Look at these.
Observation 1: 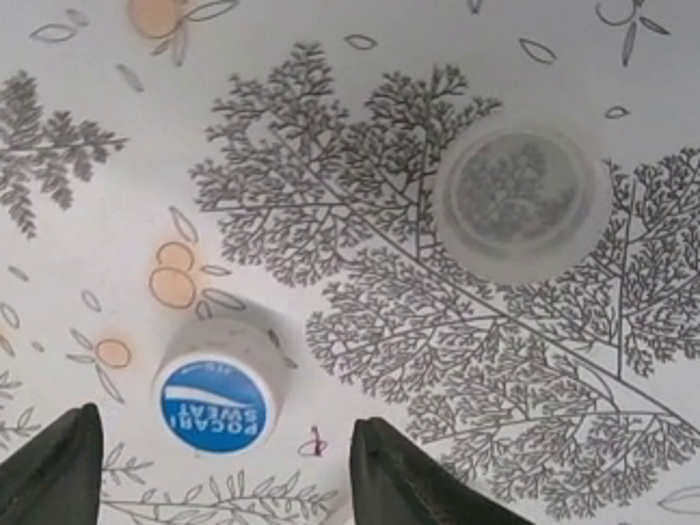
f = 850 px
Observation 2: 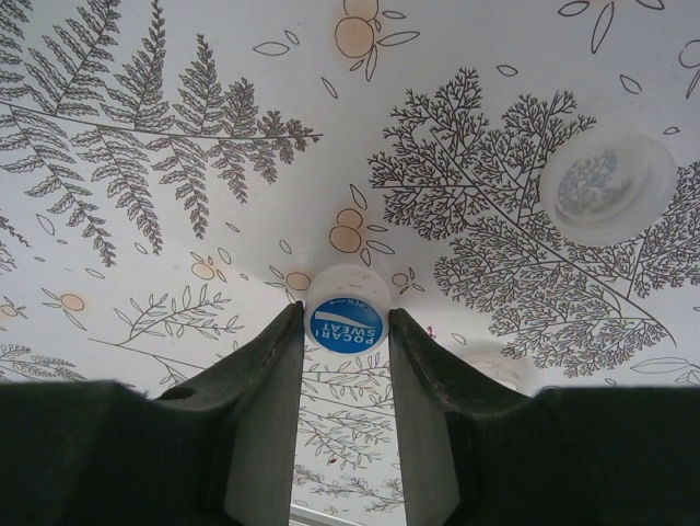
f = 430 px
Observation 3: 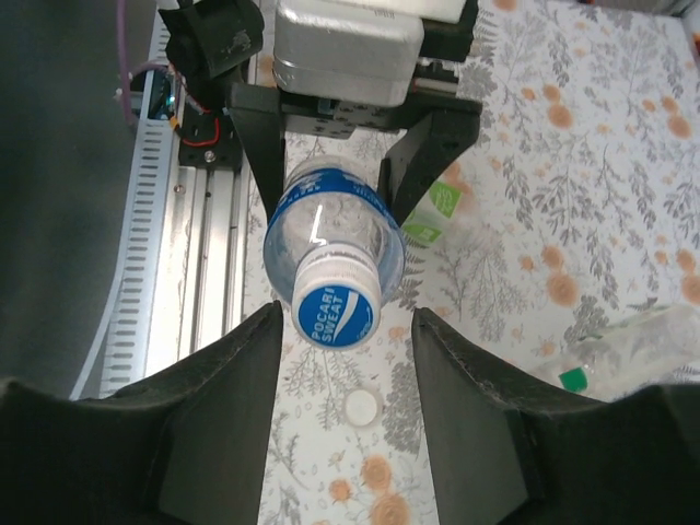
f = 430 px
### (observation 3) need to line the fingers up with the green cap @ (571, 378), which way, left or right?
Right

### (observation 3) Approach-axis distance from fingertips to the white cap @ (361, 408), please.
8.7 centimeters

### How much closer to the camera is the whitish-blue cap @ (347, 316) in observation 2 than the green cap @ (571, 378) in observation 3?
30.8 centimeters

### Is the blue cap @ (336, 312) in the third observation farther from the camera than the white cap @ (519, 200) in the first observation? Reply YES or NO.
NO

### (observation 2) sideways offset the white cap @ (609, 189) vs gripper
Right: 7.9 centimeters

